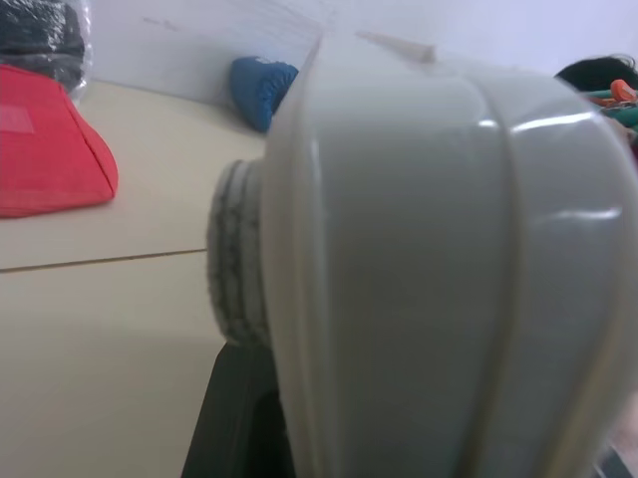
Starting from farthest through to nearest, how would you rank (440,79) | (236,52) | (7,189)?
1. (236,52)
2. (7,189)
3. (440,79)

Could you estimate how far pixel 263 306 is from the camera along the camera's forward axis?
0.063 m

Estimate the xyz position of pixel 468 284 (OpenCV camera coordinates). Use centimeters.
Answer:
(2.3, 0.7, 6.1)

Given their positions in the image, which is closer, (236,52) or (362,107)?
(362,107)

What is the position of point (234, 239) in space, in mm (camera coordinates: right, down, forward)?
(-14, 0, 66)

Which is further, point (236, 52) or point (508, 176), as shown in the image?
point (236, 52)

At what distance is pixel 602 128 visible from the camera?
0.070 metres

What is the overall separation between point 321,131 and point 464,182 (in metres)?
0.025

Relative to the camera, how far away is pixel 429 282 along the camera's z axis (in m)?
0.060

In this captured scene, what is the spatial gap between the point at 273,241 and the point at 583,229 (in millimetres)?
50

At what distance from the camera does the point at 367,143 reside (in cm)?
6.6

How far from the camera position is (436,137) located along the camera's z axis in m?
0.067

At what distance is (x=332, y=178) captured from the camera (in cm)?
6.2

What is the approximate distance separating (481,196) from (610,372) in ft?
0.114

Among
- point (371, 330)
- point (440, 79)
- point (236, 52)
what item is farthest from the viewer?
point (236, 52)

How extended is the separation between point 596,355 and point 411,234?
36 mm

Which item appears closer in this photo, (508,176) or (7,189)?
(508,176)

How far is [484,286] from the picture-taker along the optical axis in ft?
0.202

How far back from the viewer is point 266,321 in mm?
63

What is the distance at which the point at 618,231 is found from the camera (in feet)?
0.206

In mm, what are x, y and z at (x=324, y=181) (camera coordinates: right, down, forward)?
(1, -9, 62)

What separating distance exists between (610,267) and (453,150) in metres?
0.031

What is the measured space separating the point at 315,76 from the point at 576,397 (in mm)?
76
